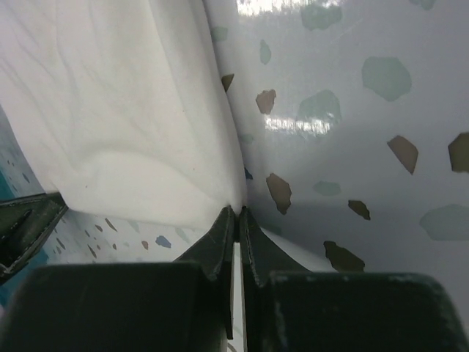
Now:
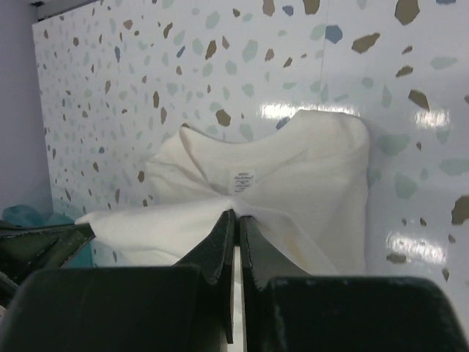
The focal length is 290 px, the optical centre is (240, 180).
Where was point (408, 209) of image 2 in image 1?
out of view
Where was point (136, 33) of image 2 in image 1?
out of view
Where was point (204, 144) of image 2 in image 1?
out of view
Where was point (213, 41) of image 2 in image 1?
out of view
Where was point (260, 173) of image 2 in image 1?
out of view
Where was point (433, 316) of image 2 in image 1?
on the gripper
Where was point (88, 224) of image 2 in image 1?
moved
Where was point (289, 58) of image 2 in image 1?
out of view
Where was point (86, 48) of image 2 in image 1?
out of view
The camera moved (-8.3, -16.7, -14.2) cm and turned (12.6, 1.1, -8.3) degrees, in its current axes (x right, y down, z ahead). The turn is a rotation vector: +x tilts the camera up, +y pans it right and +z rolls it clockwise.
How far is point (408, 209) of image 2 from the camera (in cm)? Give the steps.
In image 1: out of view, so can't triangulate
Depth by eye ~ 20.9 cm
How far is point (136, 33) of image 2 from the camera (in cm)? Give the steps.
In image 1: out of view, so can't triangulate
Depth by eye ~ 36.1 cm
